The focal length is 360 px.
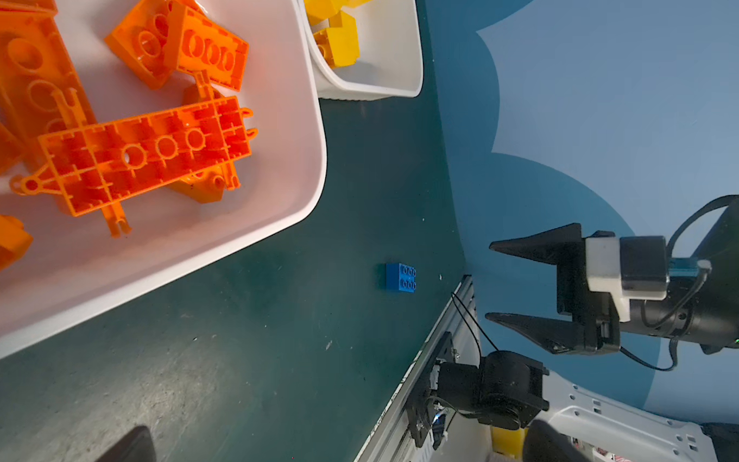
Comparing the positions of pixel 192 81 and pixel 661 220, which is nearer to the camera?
pixel 192 81

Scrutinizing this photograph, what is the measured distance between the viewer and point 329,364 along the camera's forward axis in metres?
0.352

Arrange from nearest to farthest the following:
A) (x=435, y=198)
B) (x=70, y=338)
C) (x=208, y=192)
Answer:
(x=70, y=338) < (x=208, y=192) < (x=435, y=198)

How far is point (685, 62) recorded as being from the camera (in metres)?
0.606

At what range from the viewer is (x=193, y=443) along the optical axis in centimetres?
22.0

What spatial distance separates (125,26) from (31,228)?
0.108 meters

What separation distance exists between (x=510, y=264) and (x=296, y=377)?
1.984 feet

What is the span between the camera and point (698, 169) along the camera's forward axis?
2.099 ft

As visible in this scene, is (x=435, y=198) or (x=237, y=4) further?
(x=435, y=198)

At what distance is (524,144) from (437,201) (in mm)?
206

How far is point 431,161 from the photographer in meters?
0.657

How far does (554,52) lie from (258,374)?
2.242 feet

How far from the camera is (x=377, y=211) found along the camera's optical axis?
45.8cm

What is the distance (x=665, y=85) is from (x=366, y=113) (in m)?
0.509

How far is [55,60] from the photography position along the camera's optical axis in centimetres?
15.3

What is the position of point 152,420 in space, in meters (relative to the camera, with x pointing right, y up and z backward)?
(-0.124, -0.100, -0.198)

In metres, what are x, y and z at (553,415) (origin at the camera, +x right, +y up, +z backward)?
(0.230, -0.218, -0.489)

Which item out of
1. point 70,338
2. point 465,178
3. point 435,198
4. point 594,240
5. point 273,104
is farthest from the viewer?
point 465,178

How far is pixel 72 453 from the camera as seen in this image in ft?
0.535

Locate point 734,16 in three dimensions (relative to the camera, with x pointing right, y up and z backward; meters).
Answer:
(0.516, 0.288, -0.572)

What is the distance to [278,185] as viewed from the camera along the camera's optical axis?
249mm

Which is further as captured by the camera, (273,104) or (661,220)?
(661,220)

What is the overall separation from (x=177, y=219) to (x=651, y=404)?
0.918 m
